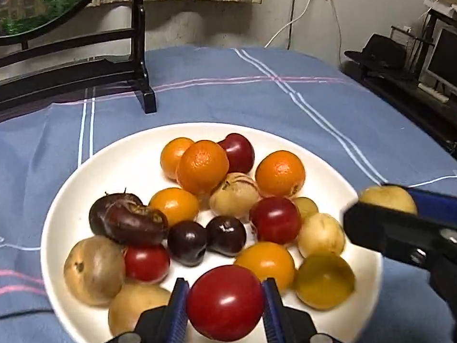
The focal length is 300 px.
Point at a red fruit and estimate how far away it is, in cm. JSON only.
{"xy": [224, 302], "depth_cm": 10.2}
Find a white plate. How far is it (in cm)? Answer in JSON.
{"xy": [65, 213], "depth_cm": 20.5}
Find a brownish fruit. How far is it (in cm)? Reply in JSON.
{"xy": [94, 264], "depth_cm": 15.8}
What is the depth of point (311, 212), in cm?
22.5
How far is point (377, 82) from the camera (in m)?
1.066
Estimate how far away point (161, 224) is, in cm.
18.1
